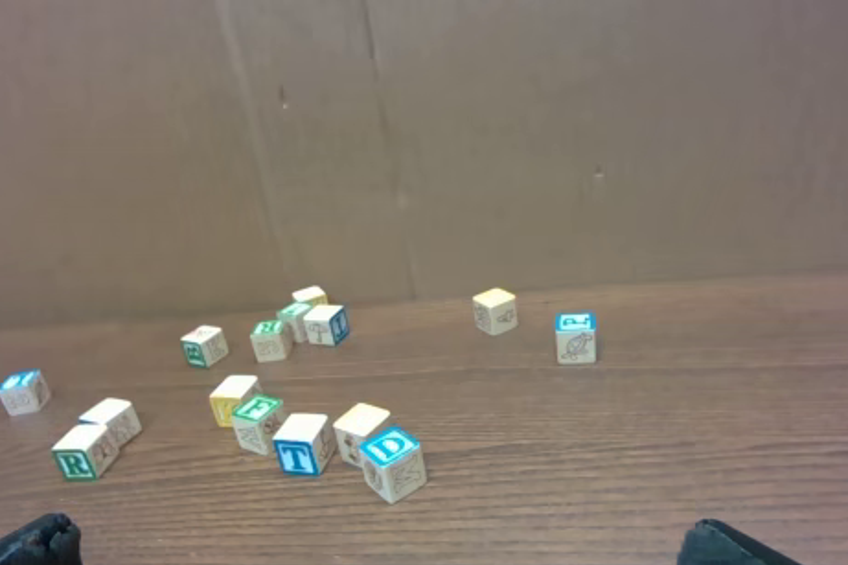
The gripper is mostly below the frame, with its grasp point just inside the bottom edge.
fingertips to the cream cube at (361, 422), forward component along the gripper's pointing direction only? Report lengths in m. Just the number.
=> 0.270
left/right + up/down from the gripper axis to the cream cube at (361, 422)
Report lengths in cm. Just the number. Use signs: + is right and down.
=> -2.5, 15.5
